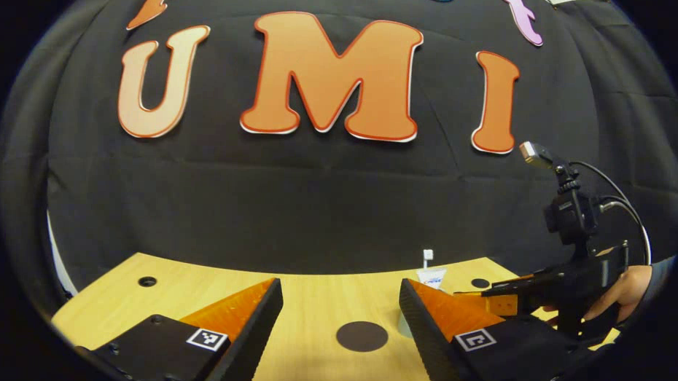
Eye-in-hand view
1. From this vantage point, how far off is the coaster at column 361, row 336 (cm)?
Approx. 35.9 cm.
2. From where this photo was taken, how far away is the spot at column 324, row 245 (cm)?
Approx. 54.2 cm.
3. please estimate depth for the spot at column 198, row 192
Measure in cm.
Approx. 46.4 cm.
4. For this image, determine the depth of the spot at column 343, row 325. Measure in cm.
Approx. 39.0 cm.
